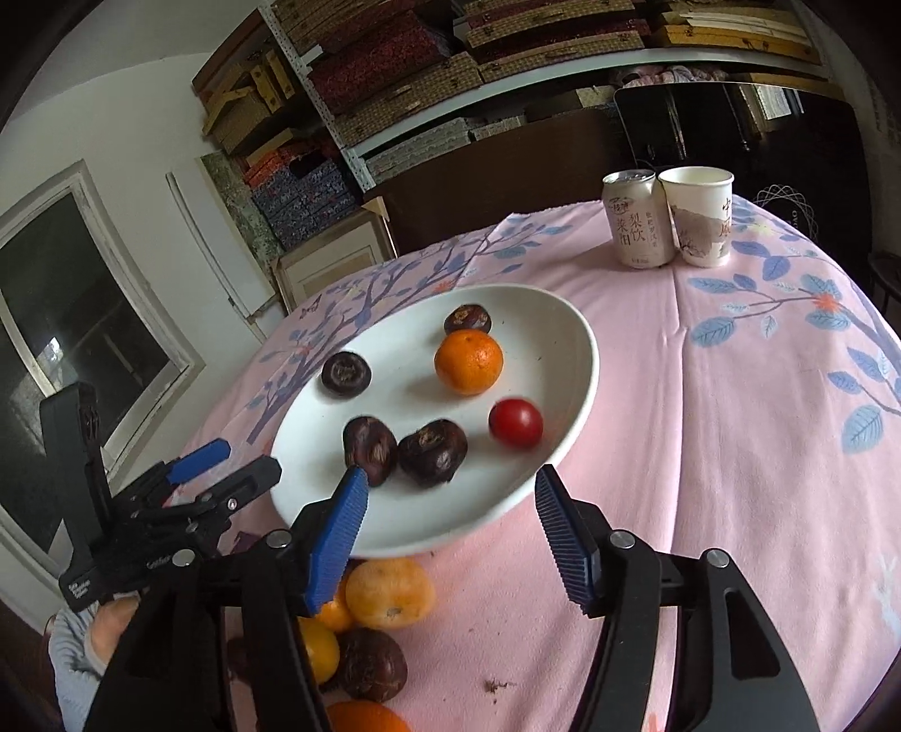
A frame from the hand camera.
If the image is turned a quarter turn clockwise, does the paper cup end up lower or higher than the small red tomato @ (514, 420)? lower
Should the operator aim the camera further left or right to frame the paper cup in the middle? right
